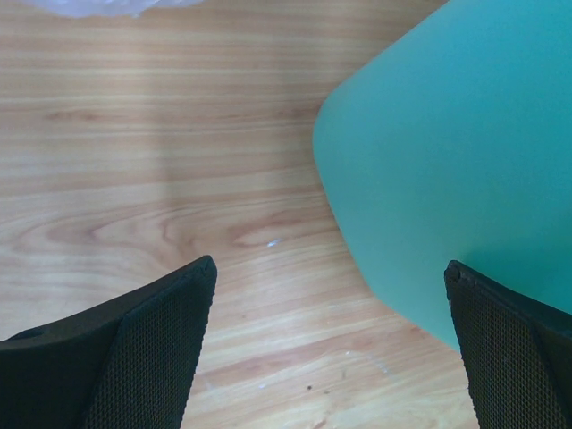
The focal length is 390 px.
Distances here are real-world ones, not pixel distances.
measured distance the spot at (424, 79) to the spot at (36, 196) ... 22 centimetres
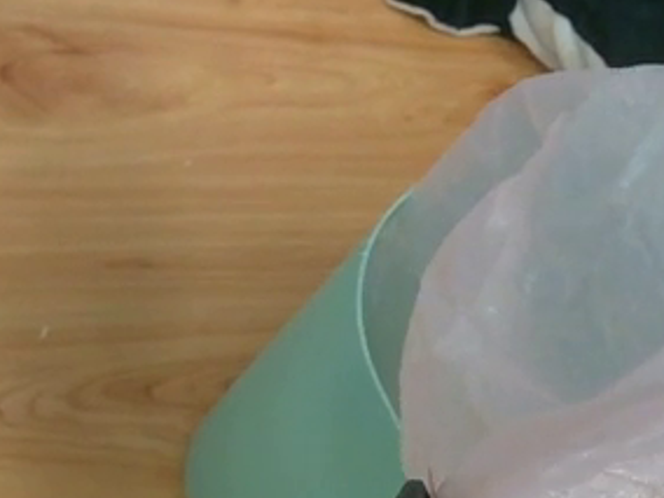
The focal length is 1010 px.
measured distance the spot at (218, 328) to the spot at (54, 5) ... 20 centimetres
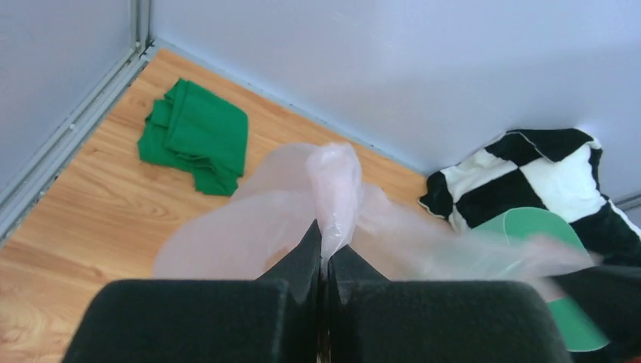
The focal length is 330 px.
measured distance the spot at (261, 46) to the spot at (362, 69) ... 21 centimetres
